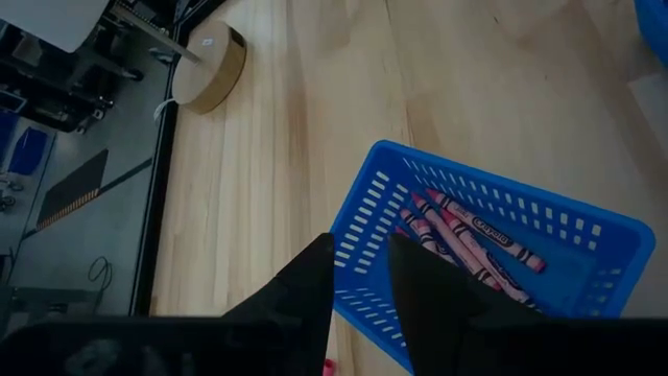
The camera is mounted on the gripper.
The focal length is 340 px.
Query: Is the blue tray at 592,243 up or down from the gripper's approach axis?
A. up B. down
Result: B
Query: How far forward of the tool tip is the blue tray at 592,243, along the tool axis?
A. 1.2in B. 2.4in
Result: B
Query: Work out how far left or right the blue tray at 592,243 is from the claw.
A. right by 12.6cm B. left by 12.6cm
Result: A
